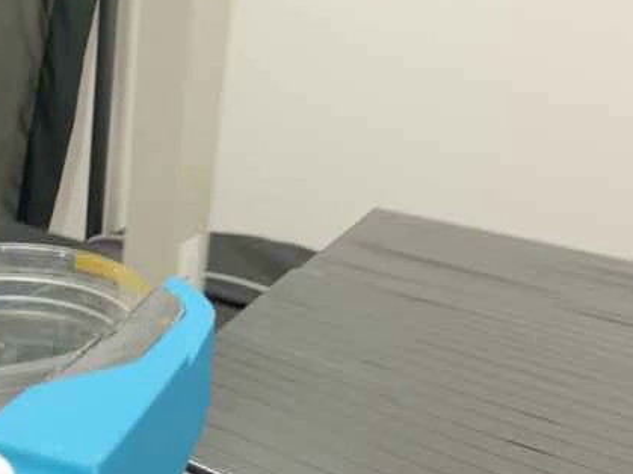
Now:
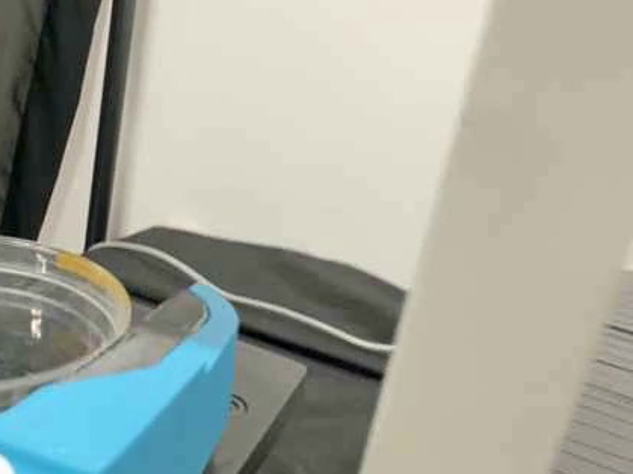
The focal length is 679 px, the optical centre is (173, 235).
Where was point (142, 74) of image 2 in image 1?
[125, 96]
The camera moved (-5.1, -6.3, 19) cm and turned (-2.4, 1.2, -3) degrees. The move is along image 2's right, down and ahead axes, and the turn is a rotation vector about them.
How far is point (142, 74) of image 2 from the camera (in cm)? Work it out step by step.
In image 1: (125, 96)
Lens distortion: small
Without the rotation = (125, 96) rotated by (2.4, -1.2, 3) degrees = (118, 63)
Disparity in x = 118 - 142 = -24 px
Pixels from centre = 118 - 173 = -55 px
Depth = (focal length * move right - pixels from centre * move ahead) / disparity = (679 * (-5.1) - (-55) * 19) / (-24) = (-3462.9 - (-1045)) / (-24) = -2417.9 / (-24) = 100.7 cm
